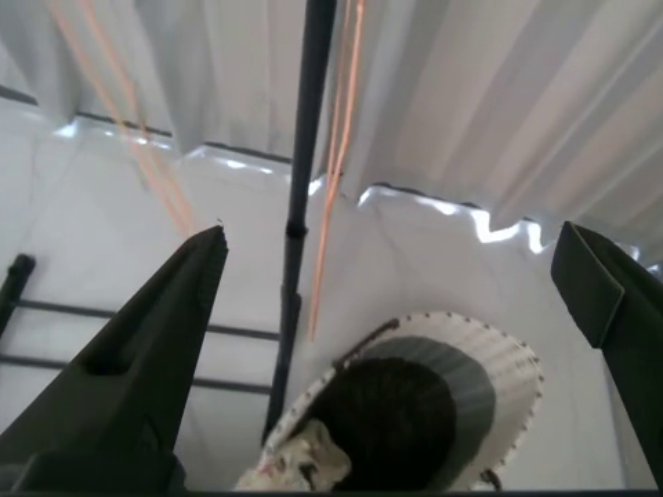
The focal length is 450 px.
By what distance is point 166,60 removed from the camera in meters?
1.157

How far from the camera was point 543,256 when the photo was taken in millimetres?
1456

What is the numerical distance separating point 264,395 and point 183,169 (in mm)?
739

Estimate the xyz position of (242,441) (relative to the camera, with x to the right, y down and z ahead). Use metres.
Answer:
(-0.216, 0.471, 1.100)

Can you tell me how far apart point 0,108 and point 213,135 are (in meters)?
0.658

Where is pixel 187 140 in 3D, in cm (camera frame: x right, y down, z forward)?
(-43.7, -33.0, 138.8)

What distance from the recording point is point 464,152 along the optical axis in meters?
1.258

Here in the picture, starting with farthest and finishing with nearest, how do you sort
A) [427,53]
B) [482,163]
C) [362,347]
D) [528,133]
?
1. [482,163]
2. [528,133]
3. [427,53]
4. [362,347]

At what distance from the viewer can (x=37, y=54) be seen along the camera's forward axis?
121.9 cm

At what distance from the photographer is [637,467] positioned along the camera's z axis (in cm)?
113.3

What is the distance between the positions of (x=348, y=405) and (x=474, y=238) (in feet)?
2.237

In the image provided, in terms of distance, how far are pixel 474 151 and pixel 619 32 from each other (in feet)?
1.555

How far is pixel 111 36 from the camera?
115.0cm

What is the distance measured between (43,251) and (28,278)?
0.262ft

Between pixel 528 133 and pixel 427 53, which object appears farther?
pixel 528 133

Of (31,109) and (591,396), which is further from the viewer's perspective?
(31,109)

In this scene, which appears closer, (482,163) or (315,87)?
(315,87)

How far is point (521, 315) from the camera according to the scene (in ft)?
4.439

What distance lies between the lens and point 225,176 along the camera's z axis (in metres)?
1.428

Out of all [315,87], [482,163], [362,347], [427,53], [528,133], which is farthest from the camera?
[482,163]

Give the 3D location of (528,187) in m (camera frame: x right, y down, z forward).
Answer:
(0.562, -0.175, 1.241)

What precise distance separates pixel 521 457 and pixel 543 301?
0.480 m

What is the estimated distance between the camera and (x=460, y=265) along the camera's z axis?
1398mm
